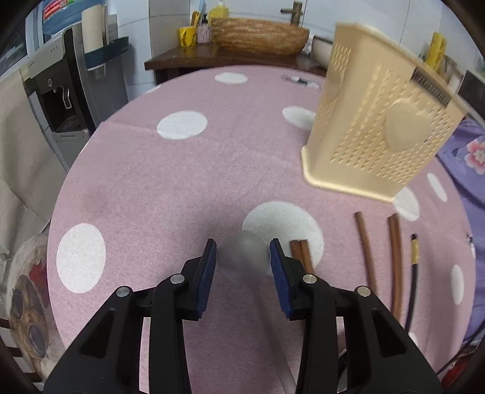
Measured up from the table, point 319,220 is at 0 millimetres.
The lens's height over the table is 137 millimetres.
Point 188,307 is 59 millimetres above the table.
